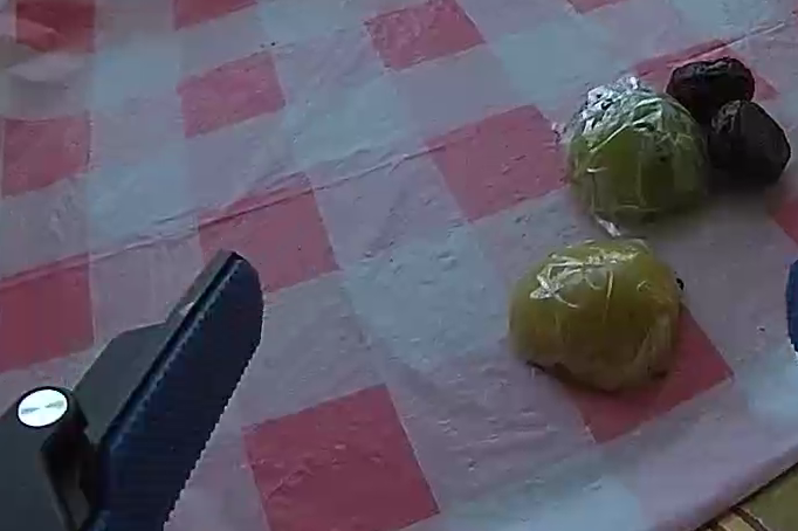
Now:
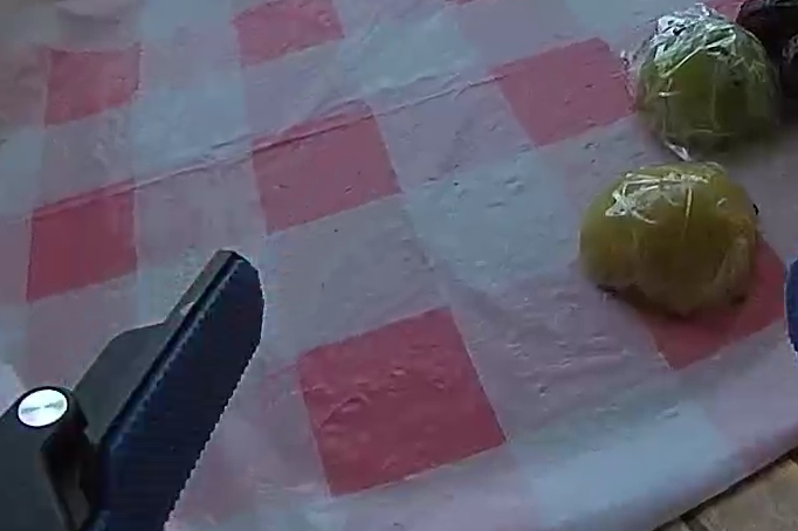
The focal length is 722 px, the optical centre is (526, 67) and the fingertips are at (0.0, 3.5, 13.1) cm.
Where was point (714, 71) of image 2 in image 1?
[640, 148]
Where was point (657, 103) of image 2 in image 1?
[585, 178]
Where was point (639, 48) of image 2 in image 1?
[569, 120]
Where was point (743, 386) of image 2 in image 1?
[664, 461]
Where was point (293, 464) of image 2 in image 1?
out of view
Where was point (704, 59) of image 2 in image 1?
[631, 135]
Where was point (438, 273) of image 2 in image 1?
[374, 351]
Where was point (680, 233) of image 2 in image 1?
[601, 317]
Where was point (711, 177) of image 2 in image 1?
[635, 256]
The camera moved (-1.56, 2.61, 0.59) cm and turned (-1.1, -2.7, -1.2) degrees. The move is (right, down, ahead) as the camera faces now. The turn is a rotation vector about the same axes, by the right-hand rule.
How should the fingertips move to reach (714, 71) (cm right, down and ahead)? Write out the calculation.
Match in image 1: (640, 148)
Lens distortion: small
With the camera's turn undone = (640, 148) rotated by (1.1, 2.7, 1.2) degrees = (673, 137)
Parallax in y = 137 - 71 = 66 px
Pixels from centre = 137 - 67 = 70 px
Depth = (focal length * move down - pixels from centre * move ahead) / parallax = (722 * 2.61 - 70 * 0.59) / 66 = (1884.42 - 41.3) / 66 = 1843.12 / 66 = 27.9 cm
Right of the camera = (x - centre x) * depth / focal length = (714 - 526) * 27.9 / 722 = 7.3 cm
Down from the camera = (y - centre y) * depth / focal length = (71 - 67) * 27.9 / 722 = 0.2 cm
Offset = (right, down, depth) - fingertips = (7.3, 0.2, 27.9) - (0.0, 3.5, 13.1) = (7.3, -3.3, 14.8) cm
Would the fingertips close on that exact spot? no
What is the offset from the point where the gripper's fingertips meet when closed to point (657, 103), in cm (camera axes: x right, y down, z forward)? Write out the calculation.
Match in image 1: (585, 178)
Lens distortion: small
With the camera's turn undone = (585, 178) rotated by (1.1, 2.7, 1.2) degrees = (617, 166)
Parallax in y = 166 - 103 = 63 px
Pixels from centre = 166 - 67 = 99 px
Depth = (focal length * move down - pixels from centre * move ahead) / parallax = (722 * 2.61 - 99 * 0.59) / 63 = (1884.42 - 58.41) / 63 = 1826.01 / 63 = 29.0 cm
Right of the camera = (x - centre x) * depth / focal length = (657 - 526) * 29.0 / 722 = 5.3 cm
Down from the camera = (y - centre y) * depth / focal length = (103 - 67) * 29.0 / 722 = 1.4 cm
Offset = (right, down, depth) - fingertips = (5.3, 1.4, 29.0) - (0.0, 3.5, 13.1) = (5.3, -2.1, 15.9) cm
Would the fingertips close on that exact spot? no
